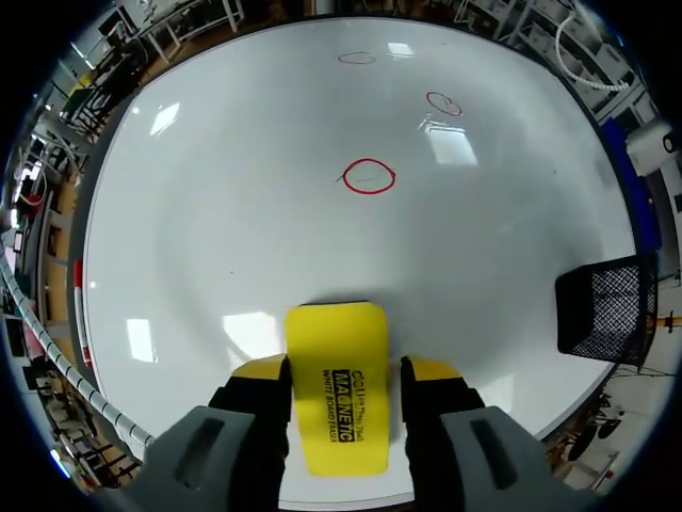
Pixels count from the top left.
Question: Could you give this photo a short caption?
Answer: Gripper erasing a whiteboard

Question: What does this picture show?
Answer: A gripper holds a yellow magnetic eraser over a whiteboard with a few red ovals drawn on it, in a cluttered room.

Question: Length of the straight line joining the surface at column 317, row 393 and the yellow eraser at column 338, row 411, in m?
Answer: 0.014

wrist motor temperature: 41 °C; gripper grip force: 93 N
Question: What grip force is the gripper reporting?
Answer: The gripper is reporting a grip force of 93 N.

